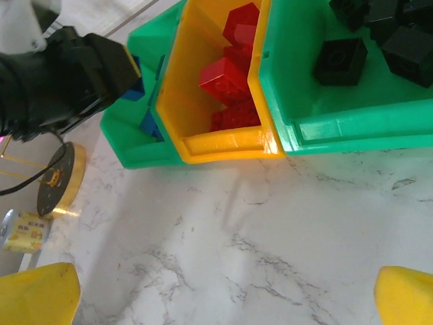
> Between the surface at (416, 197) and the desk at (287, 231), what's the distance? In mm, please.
about 96 mm
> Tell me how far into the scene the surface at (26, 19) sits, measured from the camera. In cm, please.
about 23.6 cm
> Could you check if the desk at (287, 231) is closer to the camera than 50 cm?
yep
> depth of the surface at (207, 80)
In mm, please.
about 279 mm
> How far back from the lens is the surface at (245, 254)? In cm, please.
about 26.5 cm
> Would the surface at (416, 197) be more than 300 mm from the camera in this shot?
nope
